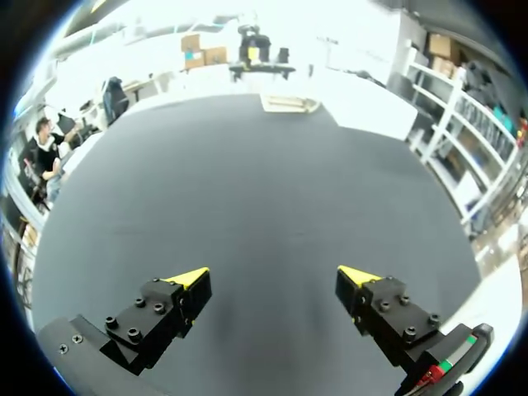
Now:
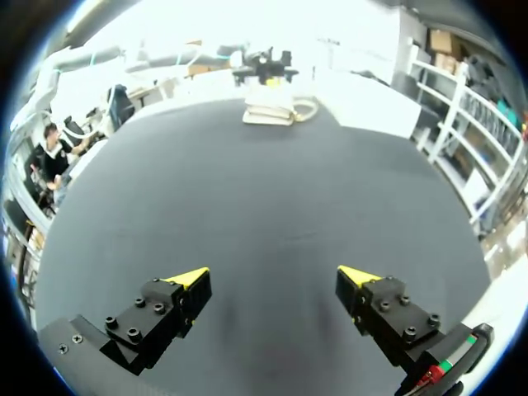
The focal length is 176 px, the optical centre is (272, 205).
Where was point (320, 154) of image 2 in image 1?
[318, 154]
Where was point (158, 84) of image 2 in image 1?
[153, 77]
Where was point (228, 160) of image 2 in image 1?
[226, 157]
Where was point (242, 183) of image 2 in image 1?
[242, 181]
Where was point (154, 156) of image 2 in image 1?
[150, 151]
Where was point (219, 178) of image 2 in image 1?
[218, 175]
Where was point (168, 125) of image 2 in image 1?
[164, 120]
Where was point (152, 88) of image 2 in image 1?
[147, 81]
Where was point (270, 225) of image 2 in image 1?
[270, 224]
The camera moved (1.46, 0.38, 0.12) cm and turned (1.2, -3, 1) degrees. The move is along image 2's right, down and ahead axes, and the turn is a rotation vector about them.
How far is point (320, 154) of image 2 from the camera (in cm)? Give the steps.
Same point in image 1: (318, 154)
Lens distortion: small
With the camera's turn undone = (318, 154) rotated by (-1.2, 3, -1) degrees = (327, 156)
Disparity in x = 327 - 320 = 7 px, too small to triangulate
Estimated depth ≈ 36.1 cm
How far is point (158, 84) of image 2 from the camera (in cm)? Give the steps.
Same point in image 1: (153, 77)
Lens distortion: too large to triangulate
Estimated depth ≈ 165.3 cm
